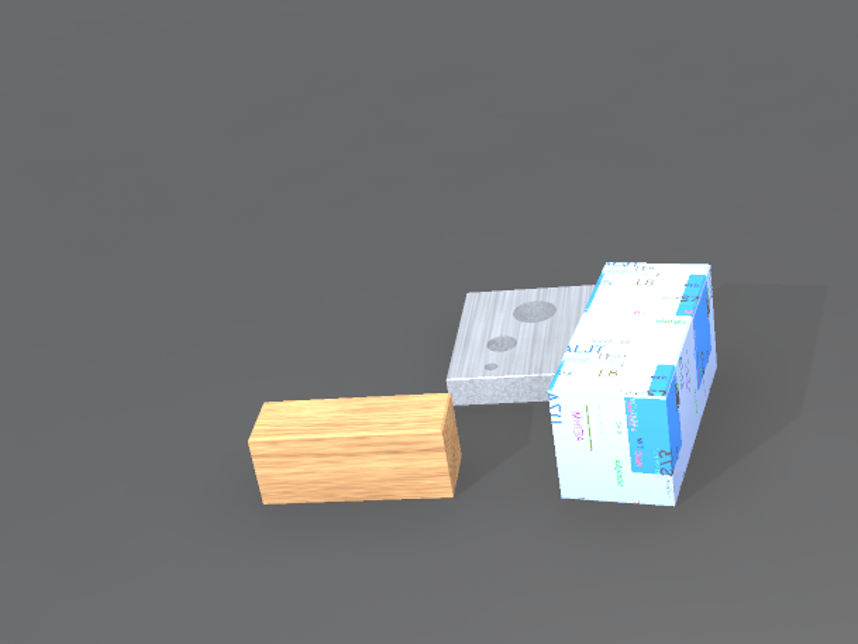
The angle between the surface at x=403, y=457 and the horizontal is 90 deg.
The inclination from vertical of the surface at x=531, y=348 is 90 deg.
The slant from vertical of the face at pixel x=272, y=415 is 90 deg.
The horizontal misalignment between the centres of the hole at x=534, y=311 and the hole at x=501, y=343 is 3 centimeters.
